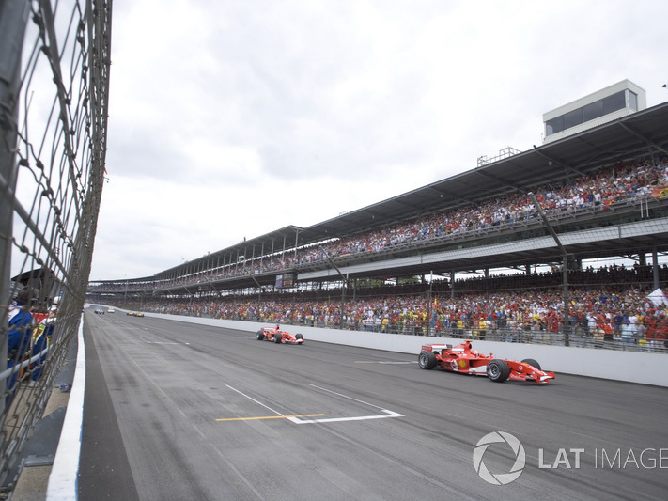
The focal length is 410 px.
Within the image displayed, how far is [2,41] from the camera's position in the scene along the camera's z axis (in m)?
0.96

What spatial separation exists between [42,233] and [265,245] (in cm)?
5015

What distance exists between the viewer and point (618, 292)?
18.1 meters

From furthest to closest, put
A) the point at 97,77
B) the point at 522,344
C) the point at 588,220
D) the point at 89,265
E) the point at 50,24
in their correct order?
the point at 588,220
the point at 522,344
the point at 89,265
the point at 97,77
the point at 50,24

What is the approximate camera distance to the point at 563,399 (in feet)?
27.6

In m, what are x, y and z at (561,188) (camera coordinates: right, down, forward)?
(12.76, -3.47, 23.17)

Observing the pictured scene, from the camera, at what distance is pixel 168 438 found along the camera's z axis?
15.4 ft

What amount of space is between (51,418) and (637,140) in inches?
972

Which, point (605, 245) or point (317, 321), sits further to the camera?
point (317, 321)

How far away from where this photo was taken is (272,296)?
1914 inches

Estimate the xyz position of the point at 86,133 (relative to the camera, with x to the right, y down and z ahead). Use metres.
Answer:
(-2.04, -0.96, 3.32)

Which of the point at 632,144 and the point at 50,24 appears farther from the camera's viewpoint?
the point at 632,144

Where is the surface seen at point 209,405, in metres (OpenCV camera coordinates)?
(-1.97, 2.47, 6.43)

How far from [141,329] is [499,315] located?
23.9m

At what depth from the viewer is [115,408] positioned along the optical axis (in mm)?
6048

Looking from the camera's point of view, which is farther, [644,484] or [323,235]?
[323,235]

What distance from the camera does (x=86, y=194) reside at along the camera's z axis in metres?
4.04

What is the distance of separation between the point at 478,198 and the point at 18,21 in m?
29.2

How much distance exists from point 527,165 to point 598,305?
9.86 m

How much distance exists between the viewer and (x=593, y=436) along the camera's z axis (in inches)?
219

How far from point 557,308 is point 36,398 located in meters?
19.7

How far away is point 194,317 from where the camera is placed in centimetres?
5568

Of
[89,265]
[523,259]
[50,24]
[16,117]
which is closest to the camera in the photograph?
[16,117]
